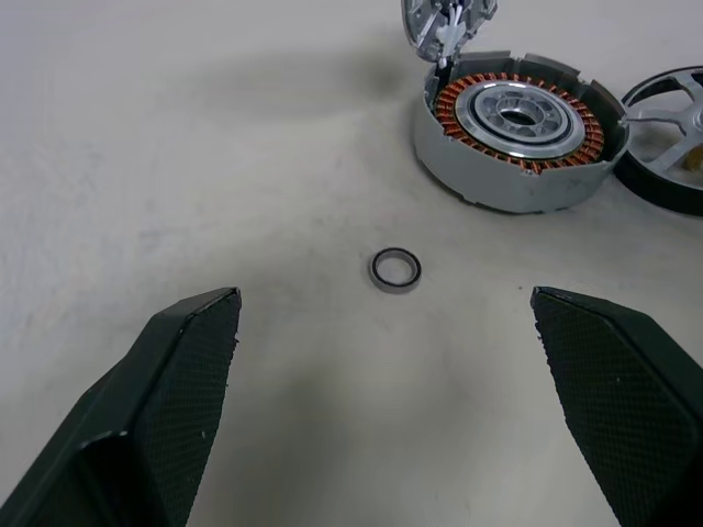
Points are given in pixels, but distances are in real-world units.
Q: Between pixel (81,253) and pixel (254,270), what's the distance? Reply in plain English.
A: The segment joining pixel (81,253) and pixel (254,270) has a length of 67mm.
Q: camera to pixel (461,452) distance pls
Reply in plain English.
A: The distance between the lens and pixel (461,452) is 128mm.
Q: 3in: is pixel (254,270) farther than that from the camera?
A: yes
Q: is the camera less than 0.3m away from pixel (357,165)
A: yes
